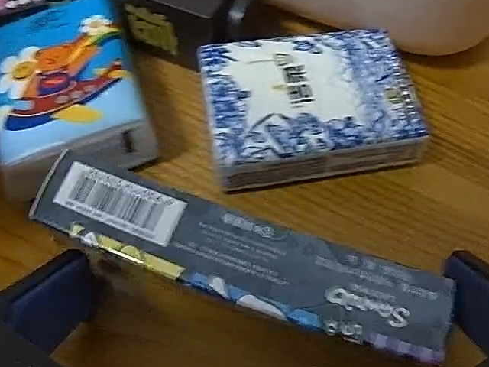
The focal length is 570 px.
Prompt: Claim one: the barcode is bigger than the blue-and-white patterned pack. Claim two: the blue-and-white patterned pack is bigger than the barcode. Which claim is false, claim two or claim one?
Response: claim one

Prompt: Taking image rows numbered from the bottom, is the row of the barcode minus the row of the blue-and-white patterned pack positive or negative?
Response: negative

Prompt: Is it accurate to tell a viewer of this photo that the blue-and-white patterned pack sits on the left side of the barcode?
Response: no

Prompt: Drawing a vertical line through the barcode, how many of the blue-and-white patterned pack and the barcode lie strictly to its left in the picture: one or none?
Response: none

